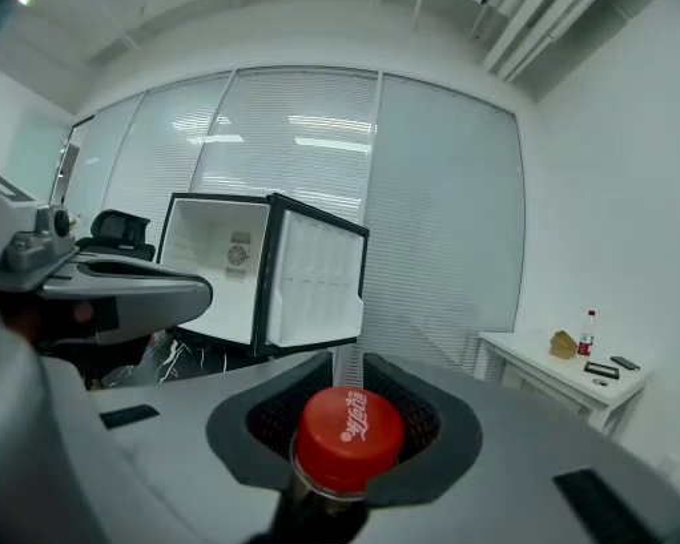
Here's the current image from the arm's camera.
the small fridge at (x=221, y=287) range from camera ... 30.6 inches
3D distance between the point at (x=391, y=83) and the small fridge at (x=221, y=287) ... 62.8 inches
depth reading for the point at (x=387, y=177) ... 41.0 inches
